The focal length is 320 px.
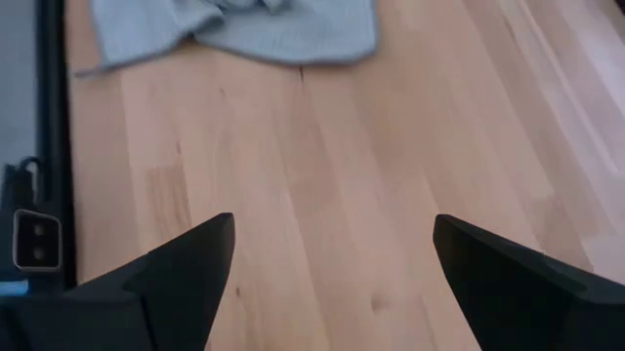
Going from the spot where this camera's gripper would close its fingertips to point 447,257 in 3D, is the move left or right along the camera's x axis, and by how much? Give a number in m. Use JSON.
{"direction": "right", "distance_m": 0.032}

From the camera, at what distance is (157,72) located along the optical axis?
1.099 feet

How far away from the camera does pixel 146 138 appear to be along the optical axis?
0.309m

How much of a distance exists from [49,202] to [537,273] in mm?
334

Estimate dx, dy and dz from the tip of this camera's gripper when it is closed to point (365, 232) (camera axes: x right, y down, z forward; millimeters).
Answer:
(39, 35, 195)

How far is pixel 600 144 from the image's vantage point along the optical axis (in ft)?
1.222

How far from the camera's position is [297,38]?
0.368 m

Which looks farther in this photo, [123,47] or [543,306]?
[123,47]

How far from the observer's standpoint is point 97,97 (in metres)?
0.318

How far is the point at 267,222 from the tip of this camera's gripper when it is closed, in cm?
19.6

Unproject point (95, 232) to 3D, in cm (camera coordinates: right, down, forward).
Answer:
(-19.3, 4.9, 27.6)

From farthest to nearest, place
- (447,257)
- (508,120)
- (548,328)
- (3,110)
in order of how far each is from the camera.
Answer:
(508,120) > (3,110) > (447,257) > (548,328)

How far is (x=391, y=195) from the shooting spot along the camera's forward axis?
1.050 ft

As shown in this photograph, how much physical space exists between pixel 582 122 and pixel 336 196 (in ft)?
1.062

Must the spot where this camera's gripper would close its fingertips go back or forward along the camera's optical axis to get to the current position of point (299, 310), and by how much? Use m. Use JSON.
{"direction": "forward", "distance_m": 0.165}

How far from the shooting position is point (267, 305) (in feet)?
0.895

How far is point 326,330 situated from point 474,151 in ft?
0.799

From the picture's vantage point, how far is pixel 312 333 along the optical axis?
0.885 ft

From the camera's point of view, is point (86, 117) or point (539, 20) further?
point (539, 20)

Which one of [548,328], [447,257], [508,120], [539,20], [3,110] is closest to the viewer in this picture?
[548,328]

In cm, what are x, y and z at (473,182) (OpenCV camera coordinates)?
(17.0, 0.7, 33.6)

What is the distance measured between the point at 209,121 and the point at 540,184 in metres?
0.363

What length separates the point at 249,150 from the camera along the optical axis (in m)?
0.317

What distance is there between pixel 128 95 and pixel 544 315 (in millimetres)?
369

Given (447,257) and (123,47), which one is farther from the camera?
(123,47)

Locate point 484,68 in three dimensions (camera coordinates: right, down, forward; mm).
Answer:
(212, -134, 389)

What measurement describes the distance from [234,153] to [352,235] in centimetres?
14.0
